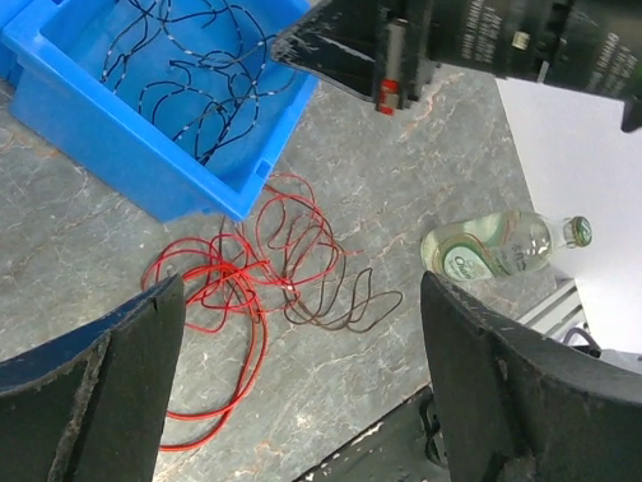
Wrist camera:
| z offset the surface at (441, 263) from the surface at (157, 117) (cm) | 16 |
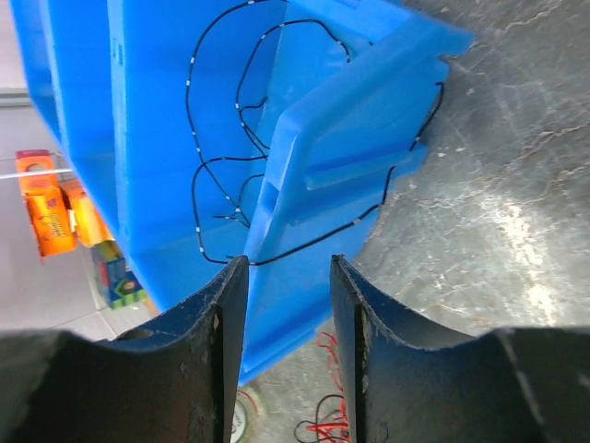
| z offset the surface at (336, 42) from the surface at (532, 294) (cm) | 4 |
